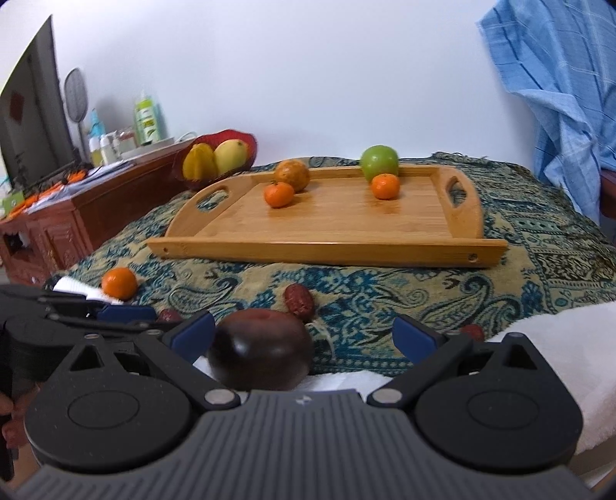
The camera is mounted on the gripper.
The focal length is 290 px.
The camera sees point column 425, row 264 at a depth of 23 centimeters.
The camera sees point column 316, row 119 at a depth of 75 centimeters.
The estimated distance from point column 252, row 27 to point column 161, row 201 is 57 centimeters.
From where the picture was taken, point column 252, row 27 is about 65 centimeters away.
The estimated depth of point column 452, row 158 from the camera is 58 centimeters.
The direct distance between point column 425, row 264 and point column 316, row 119 works out to 64 centimeters.
